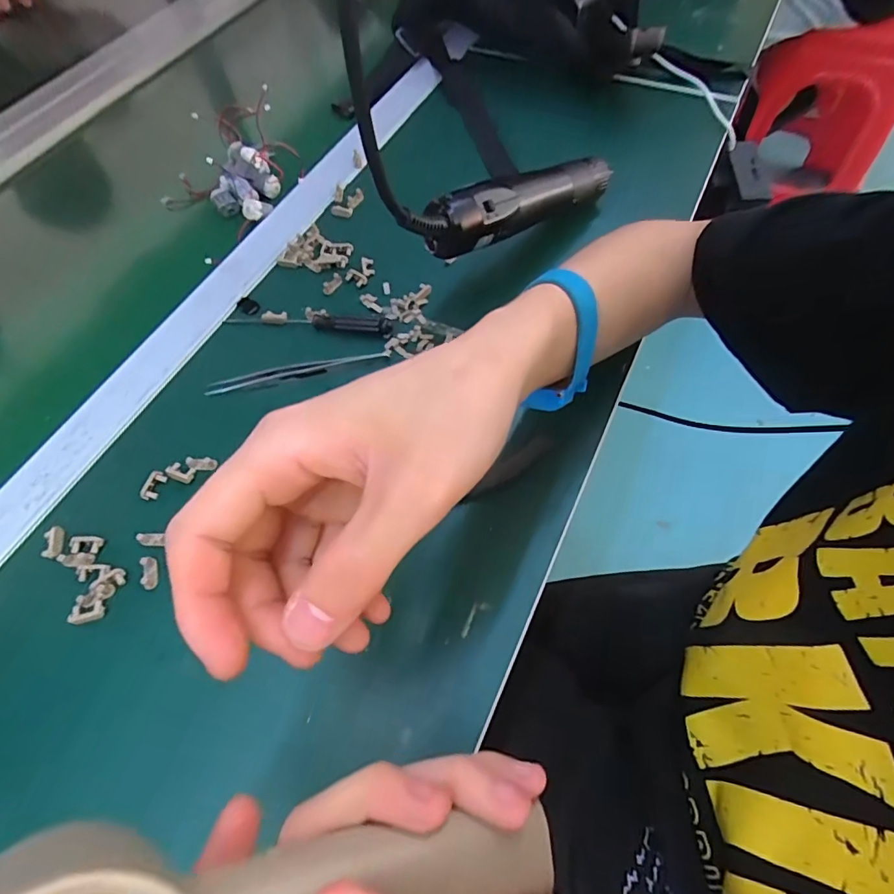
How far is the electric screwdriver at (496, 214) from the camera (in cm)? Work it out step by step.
Opposite edges: (422, 236), (609, 166)
True span across the view ≈ 14.3 cm
Span in the image = √((609 − 422)² + (236 − 166)²) = 200 px
Focal length ≈ 490 px
Depth = focal length × true span / span in the image = 490 × 14.3 / 200 = 35.0 cm
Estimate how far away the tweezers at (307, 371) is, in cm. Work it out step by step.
Opposite edges: (206, 390), (388, 352)
True span across the view ≈ 13.4 cm
Span in the image = √((388 − 206)² + (390 − 352)²) = 186 px
Depth = focal length × true span / span in the image = 490 × 13.4 / 186 = 35.3 cm
